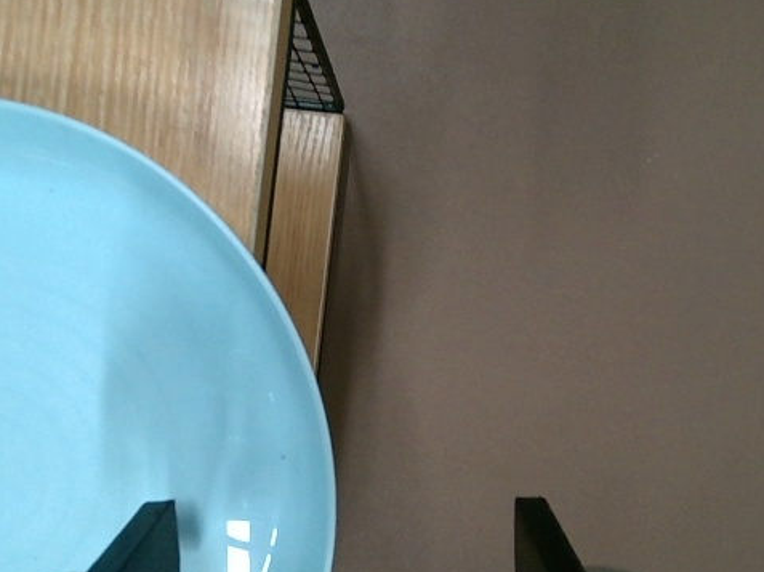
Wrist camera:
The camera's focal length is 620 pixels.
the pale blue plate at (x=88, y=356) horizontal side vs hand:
left
